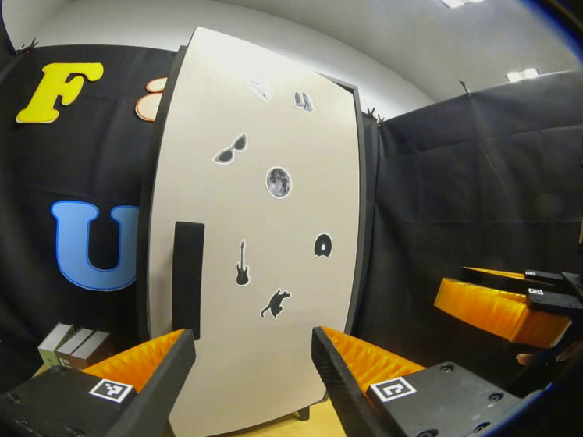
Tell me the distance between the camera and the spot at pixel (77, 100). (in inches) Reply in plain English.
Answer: Looking through the camera, the spot at pixel (77, 100) is about 21.9 in away.
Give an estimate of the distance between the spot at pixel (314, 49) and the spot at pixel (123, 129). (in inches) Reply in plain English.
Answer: The spot at pixel (314, 49) and the spot at pixel (123, 129) sit about 53.5 in from each other.
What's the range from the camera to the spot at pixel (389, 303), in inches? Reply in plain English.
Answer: Measured from the camera, the spot at pixel (389, 303) is 43.5 in away.
